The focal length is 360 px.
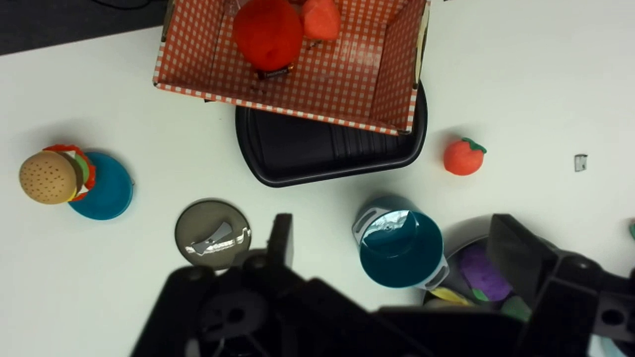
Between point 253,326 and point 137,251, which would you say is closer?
point 253,326

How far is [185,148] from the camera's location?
1.694 feet

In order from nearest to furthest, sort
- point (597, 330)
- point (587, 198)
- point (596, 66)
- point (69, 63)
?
point (597, 330) < point (69, 63) < point (596, 66) < point (587, 198)

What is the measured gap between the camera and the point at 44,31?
1135 mm

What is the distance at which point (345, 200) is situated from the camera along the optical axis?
55.0cm

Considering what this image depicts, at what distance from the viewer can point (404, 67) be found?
397 mm

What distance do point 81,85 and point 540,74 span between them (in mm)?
634

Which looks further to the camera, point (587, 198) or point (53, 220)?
point (587, 198)

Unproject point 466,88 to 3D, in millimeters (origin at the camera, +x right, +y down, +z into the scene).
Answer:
(209, -129, 517)

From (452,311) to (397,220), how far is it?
46.4cm

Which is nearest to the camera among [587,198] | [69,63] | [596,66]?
[69,63]

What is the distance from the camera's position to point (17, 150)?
504mm

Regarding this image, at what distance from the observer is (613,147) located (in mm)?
552

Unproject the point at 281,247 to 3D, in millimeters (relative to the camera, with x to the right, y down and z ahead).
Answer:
(-13, 24, 127)

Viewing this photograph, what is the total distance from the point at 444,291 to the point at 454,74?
0.329m

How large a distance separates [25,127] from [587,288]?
626 mm

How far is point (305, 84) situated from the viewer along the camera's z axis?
0.481 meters

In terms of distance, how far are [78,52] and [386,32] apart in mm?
403

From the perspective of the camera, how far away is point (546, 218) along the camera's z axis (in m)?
0.577

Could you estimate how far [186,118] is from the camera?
50.6cm

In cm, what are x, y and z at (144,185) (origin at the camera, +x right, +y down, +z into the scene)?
(-25.3, 0.9, 52.6)

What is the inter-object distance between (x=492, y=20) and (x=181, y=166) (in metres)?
0.478

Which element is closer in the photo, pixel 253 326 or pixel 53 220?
pixel 253 326
